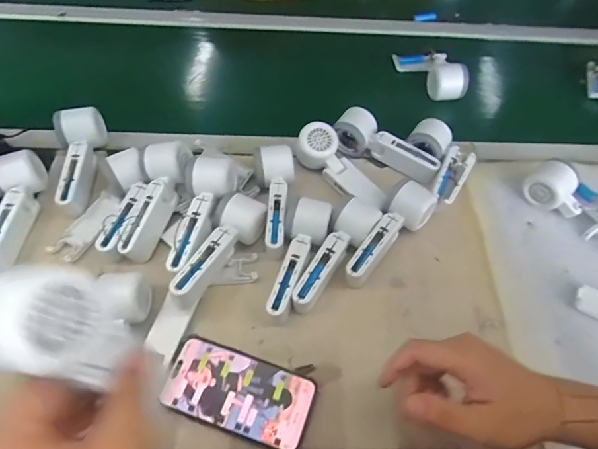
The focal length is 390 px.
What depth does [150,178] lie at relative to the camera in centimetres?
53.7

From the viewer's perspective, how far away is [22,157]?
54.6 cm

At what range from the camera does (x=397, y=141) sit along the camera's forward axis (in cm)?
57.2

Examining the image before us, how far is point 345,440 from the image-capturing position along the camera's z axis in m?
0.405

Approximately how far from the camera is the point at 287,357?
0.456 meters

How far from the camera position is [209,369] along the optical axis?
436 mm

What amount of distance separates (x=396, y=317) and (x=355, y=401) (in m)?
0.108

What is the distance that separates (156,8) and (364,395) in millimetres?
882

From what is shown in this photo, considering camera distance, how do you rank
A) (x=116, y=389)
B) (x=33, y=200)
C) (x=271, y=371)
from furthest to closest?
(x=33, y=200)
(x=271, y=371)
(x=116, y=389)

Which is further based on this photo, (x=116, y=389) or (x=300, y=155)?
(x=300, y=155)

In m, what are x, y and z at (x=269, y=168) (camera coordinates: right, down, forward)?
(-0.040, -0.079, 0.553)

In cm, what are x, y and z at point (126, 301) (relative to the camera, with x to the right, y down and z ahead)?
(-18.9, 8.5, 44.5)

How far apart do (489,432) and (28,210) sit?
58.8cm

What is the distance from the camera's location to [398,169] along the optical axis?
0.593 metres

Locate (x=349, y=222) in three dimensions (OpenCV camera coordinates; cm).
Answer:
(6.7, -0.3, 50.7)

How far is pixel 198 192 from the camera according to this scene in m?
0.518

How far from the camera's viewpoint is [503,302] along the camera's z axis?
0.486 meters

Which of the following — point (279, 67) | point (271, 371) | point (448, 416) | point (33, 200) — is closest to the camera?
point (448, 416)

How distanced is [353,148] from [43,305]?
1.537 ft

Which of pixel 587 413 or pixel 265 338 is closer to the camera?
pixel 587 413

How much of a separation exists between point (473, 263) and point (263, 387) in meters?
0.313

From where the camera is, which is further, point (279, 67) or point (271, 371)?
point (279, 67)

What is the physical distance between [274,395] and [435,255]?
0.892 feet
